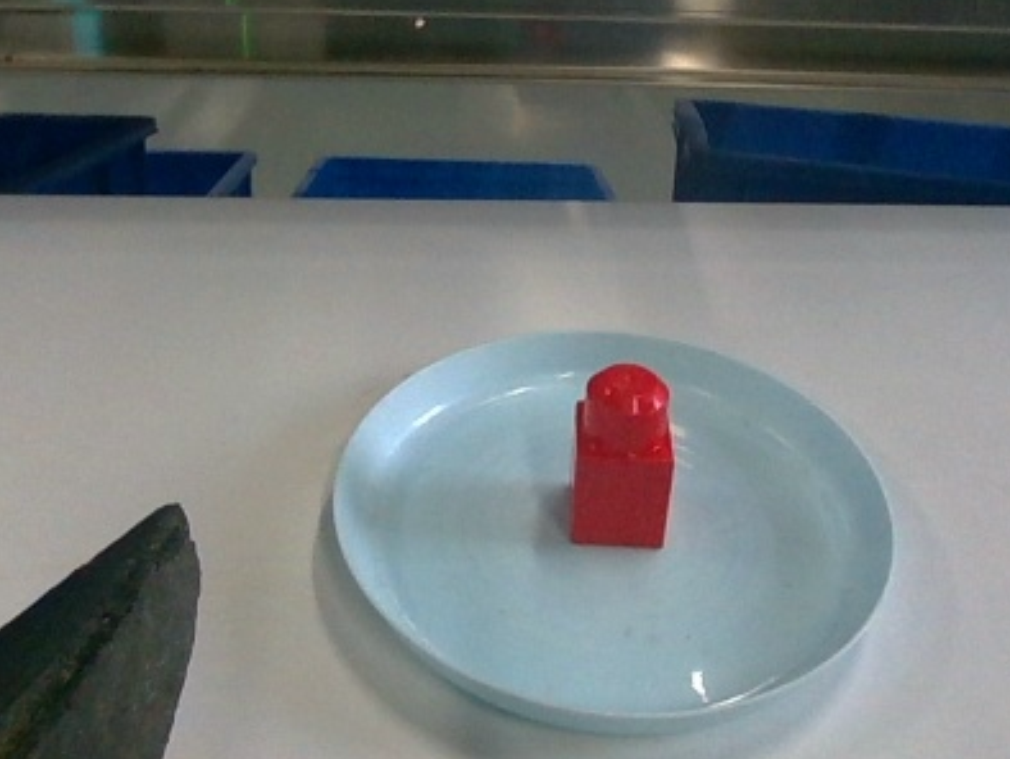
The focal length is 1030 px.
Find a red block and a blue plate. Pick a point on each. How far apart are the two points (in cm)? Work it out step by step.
Red block: at (621, 460), depth ≈ 31.9 cm
Blue plate: at (465, 552), depth ≈ 33.6 cm
Difference in the image plane ≈ 6.0 cm
Depth difference = 33.6 − 31.9 = 1.7 cm
Distance = √(difference in the image plane² + depth difference²) = √(6.0² + 1.7²) = 6.2 cm
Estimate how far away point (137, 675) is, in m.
0.08
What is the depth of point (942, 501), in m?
0.37
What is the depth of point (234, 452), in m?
0.38
